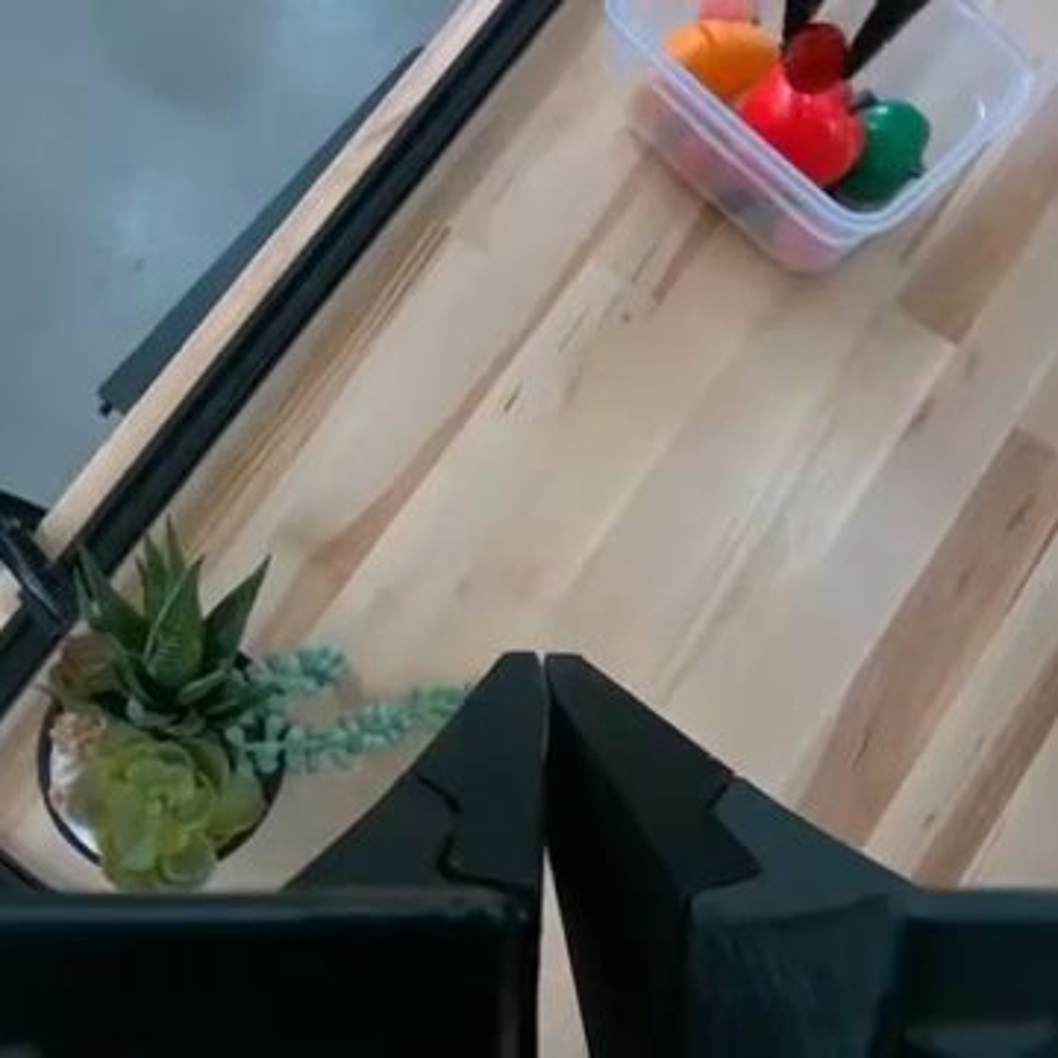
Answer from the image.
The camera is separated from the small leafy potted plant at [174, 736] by fifteen inches.
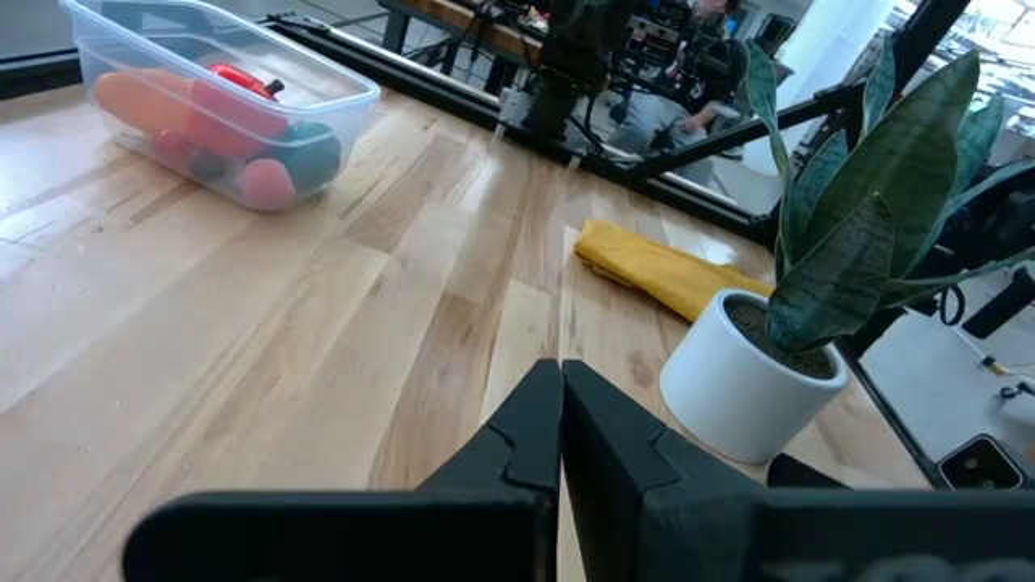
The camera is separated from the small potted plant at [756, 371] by twelve inches.
